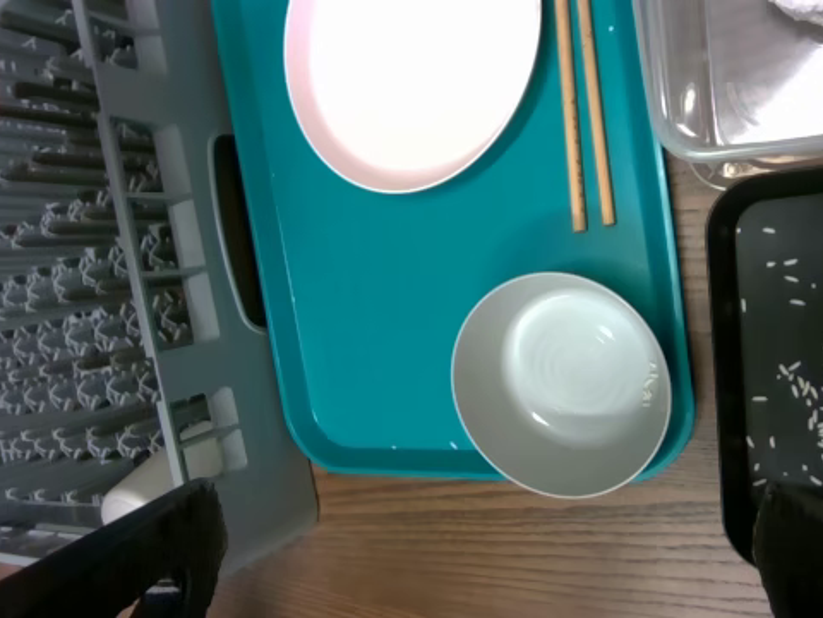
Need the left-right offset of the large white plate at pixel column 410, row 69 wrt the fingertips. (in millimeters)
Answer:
51 millimeters to the left, more or less.
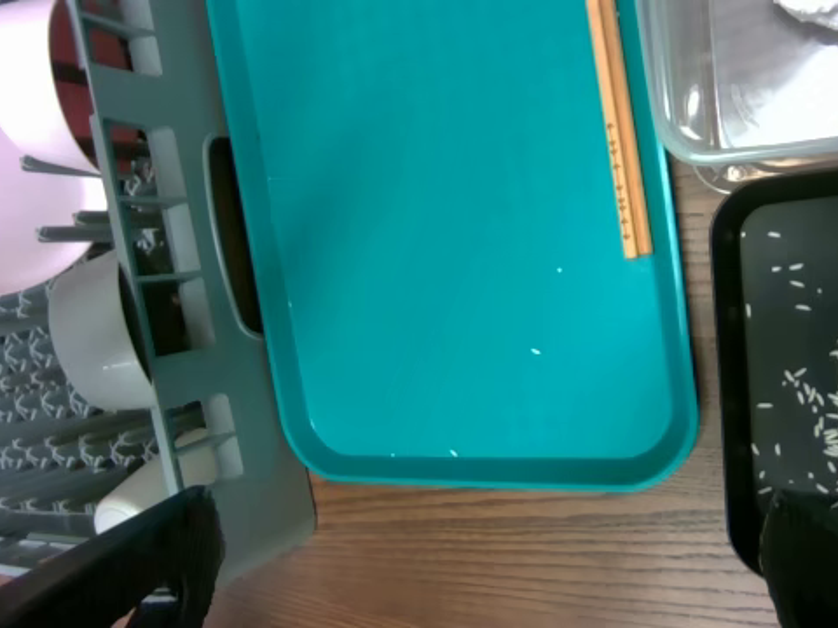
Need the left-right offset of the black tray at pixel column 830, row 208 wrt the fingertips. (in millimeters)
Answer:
158 millimeters to the right, more or less.
